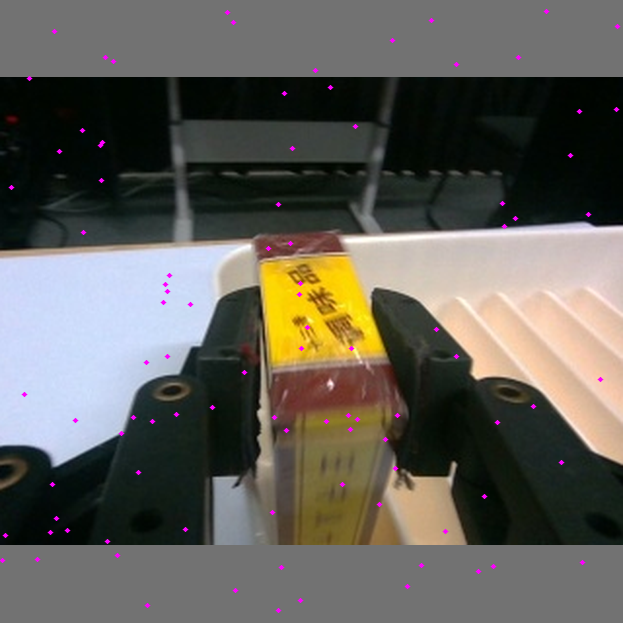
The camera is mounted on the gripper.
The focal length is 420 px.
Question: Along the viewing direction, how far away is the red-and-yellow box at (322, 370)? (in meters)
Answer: 0.07 metres

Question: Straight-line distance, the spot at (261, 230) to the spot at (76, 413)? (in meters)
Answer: 1.57 metres

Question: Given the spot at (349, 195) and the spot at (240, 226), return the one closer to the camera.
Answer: the spot at (240, 226)

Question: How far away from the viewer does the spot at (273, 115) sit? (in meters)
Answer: 1.64 metres

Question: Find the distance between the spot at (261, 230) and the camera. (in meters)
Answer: 1.73 metres

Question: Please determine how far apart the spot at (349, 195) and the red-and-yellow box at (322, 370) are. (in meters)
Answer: 2.11 metres

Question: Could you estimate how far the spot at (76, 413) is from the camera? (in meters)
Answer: 0.21 metres

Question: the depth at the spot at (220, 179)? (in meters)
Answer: 2.08 metres

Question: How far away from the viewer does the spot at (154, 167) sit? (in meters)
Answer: 1.67 metres

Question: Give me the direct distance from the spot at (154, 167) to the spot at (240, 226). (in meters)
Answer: 0.42 metres

